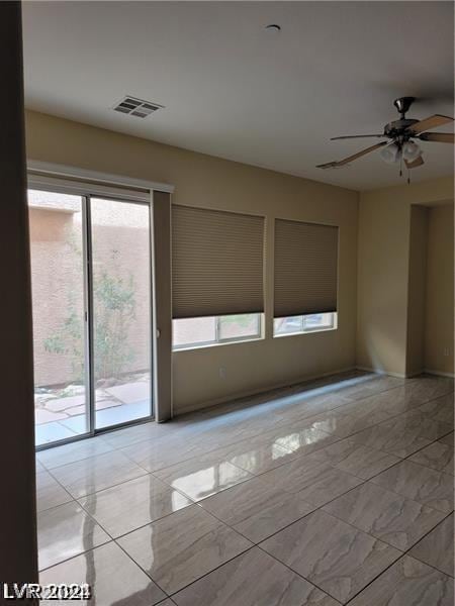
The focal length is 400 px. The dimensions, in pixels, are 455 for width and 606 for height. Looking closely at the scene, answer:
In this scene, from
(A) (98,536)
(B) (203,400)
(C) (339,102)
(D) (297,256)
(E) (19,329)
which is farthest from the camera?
(D) (297,256)

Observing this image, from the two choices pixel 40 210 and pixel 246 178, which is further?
pixel 246 178

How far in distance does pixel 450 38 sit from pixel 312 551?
119 inches

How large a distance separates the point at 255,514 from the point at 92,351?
211 centimetres

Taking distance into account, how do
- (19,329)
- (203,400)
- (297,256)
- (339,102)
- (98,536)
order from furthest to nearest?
(297,256)
(203,400)
(339,102)
(98,536)
(19,329)

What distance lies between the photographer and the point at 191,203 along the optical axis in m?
4.47

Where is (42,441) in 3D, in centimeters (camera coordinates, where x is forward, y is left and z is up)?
(360, 167, -126)

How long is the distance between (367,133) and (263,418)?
3.08 m

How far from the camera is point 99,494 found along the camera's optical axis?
2859 millimetres

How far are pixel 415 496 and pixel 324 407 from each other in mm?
1918

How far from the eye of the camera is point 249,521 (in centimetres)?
252

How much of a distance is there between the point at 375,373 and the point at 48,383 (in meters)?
4.85

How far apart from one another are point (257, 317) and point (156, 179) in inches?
87.0

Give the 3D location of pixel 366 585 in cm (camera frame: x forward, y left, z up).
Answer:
(200, -70, -142)

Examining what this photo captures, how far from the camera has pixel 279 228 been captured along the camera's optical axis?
5.46 m

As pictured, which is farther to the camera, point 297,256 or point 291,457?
point 297,256

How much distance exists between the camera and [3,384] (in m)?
1.09

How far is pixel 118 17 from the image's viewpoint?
6.96 feet

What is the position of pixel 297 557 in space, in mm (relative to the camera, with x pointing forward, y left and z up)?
(2201, -388, -1403)

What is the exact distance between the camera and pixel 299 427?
4.08m

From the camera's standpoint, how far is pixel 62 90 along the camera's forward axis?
2961mm

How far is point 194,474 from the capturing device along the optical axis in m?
3.13
